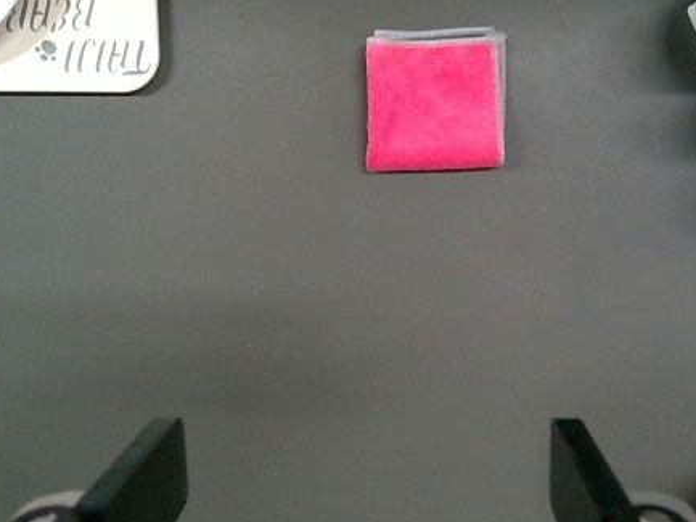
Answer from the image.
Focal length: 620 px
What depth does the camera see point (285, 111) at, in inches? Approx. 21.9 inches.
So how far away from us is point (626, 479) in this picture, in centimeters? Approx. 58.5 centimeters.
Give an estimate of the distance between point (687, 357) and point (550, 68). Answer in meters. Approx. 0.295 meters.
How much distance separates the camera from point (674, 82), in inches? Approx. 20.2 inches.
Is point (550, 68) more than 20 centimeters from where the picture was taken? Yes.
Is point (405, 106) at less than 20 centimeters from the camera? No.
